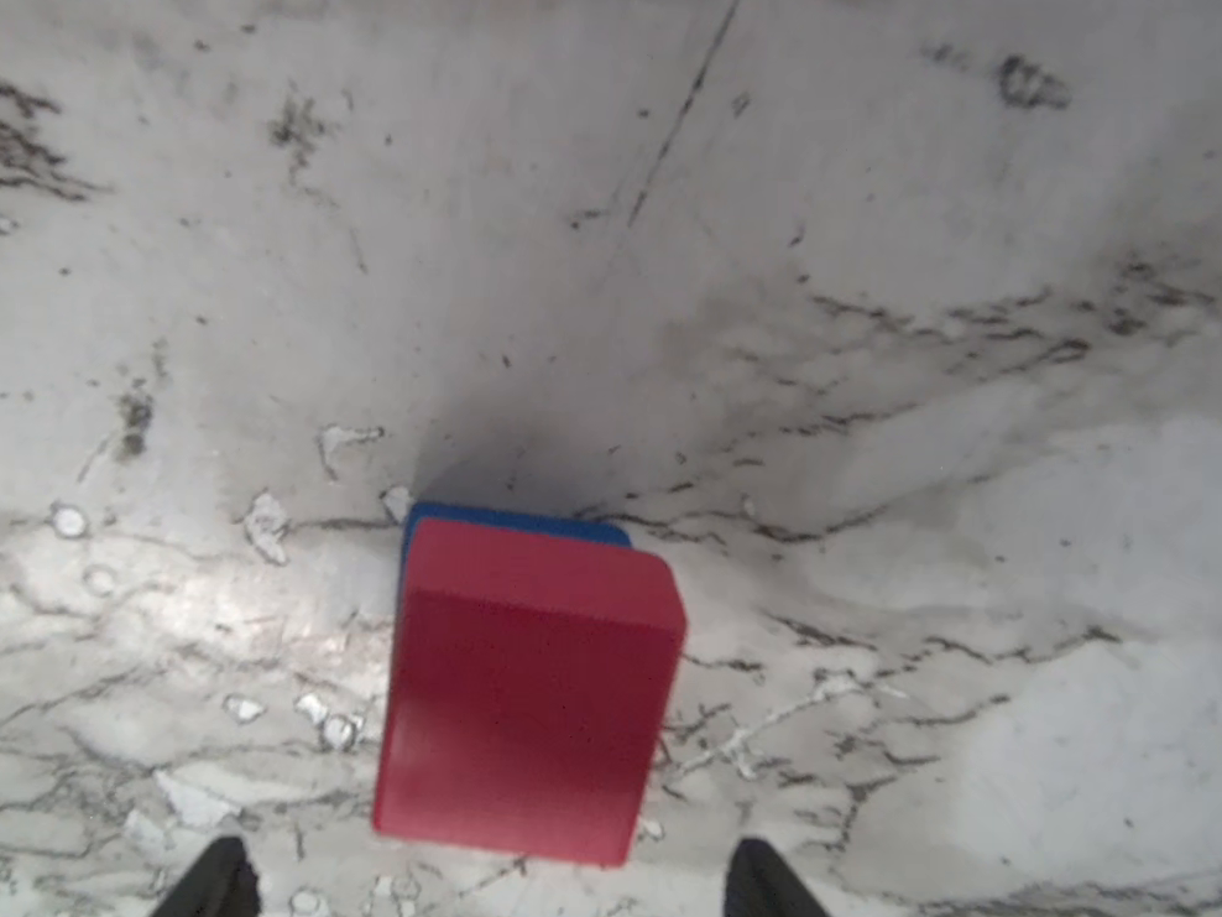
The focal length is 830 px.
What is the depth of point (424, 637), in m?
0.083
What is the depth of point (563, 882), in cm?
13.4
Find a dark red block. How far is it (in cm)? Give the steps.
Location: (542, 628)
Opposite edges: (392, 674), (663, 711)
Span in pixels = √((663 - 392)² + (711 - 674)²) = 274 px
Physical span ≈ 2.8 cm
Depth = focal length × physical span / span in pixels = 830 × 2.8 / 274 = 8.5 cm
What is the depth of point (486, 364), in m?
0.107
